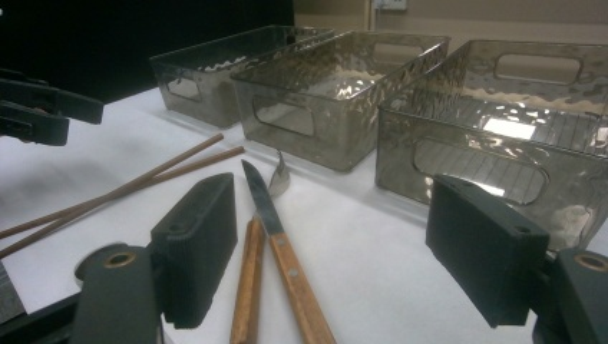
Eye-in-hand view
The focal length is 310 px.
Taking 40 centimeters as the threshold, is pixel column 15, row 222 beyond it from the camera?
no
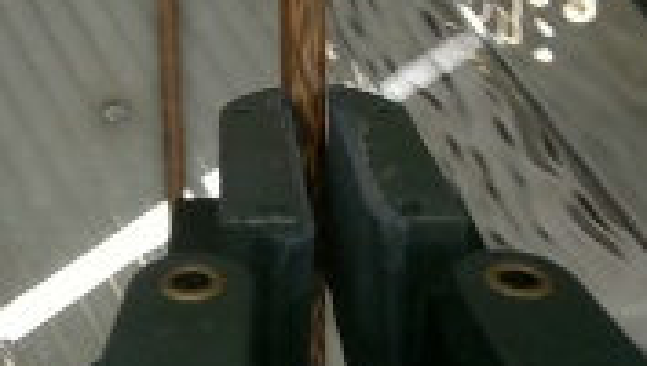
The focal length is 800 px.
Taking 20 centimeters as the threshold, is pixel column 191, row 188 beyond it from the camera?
yes
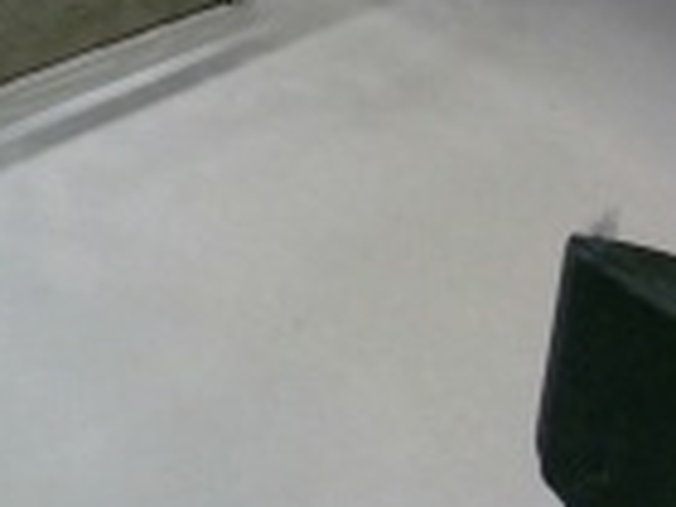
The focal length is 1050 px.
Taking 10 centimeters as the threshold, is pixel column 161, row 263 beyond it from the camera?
yes
